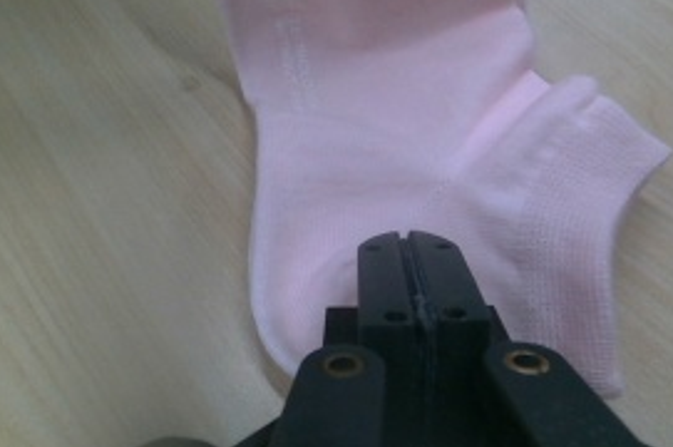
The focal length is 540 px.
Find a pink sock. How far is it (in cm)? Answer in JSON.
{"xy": [420, 137], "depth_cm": 13.0}
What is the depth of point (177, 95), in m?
0.16
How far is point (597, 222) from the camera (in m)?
0.10
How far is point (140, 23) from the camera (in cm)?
17.3
